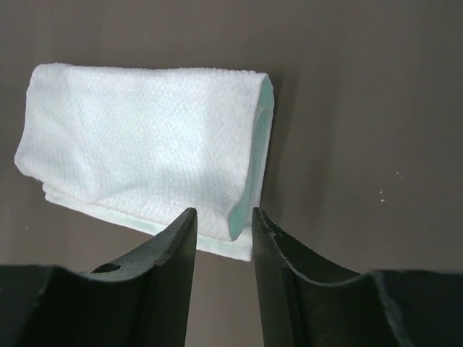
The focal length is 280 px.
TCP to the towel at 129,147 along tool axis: 4 inches
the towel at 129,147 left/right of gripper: left
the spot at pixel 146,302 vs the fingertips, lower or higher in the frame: lower
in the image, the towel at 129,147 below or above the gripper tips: above
